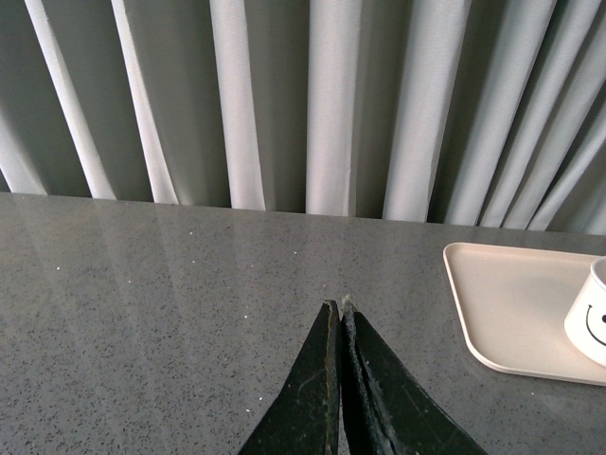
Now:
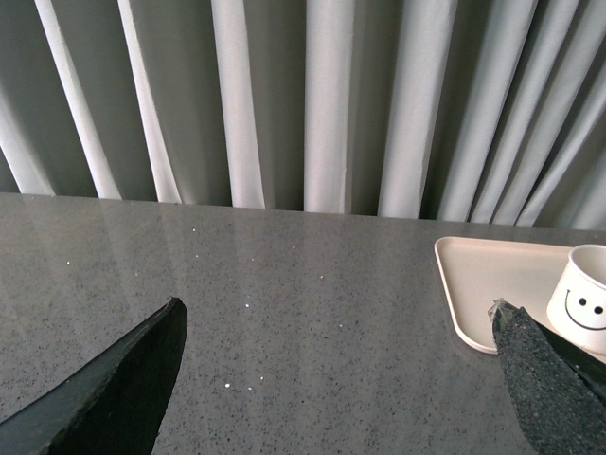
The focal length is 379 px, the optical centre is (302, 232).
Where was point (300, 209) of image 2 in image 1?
[302, 210]
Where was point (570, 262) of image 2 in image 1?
[592, 274]
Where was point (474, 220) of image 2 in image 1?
[484, 224]
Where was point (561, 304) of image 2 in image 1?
[580, 320]
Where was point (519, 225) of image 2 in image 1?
[531, 229]
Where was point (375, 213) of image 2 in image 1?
[380, 216]
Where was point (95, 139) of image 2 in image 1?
[87, 137]
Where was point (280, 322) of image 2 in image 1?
[281, 336]
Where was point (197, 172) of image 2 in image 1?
[194, 172]
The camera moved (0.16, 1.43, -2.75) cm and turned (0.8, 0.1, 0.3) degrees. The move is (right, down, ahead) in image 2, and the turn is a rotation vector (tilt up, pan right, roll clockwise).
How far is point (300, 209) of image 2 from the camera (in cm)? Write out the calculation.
Match in image 1: (302, 210)
Lens distortion: small
With the camera's turn undone = (302, 210) rotated by (-0.8, -0.1, -0.3) degrees = (301, 215)
Parallax in y = 215 - 209 = 6 px, too small to triangulate
Estimated depth: about 71.3 cm
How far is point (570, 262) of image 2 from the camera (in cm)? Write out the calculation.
Match in image 1: (592, 274)
Lens distortion: small
With the camera's turn undone = (592, 274) rotated by (-0.8, -0.1, -0.3) degrees = (592, 278)
Parallax in x = 592 - 570 = 22 px
Pixels from centre = 592 - 302 = 290 px
Depth = (focal length * move right - pixels from centre * move ahead) / parallax = (379 * 0.16 - 290 * (-2.75)) / 22 = (60.64 - (-797.5)) / 22 = 858.14 / 22 = 39.0 cm
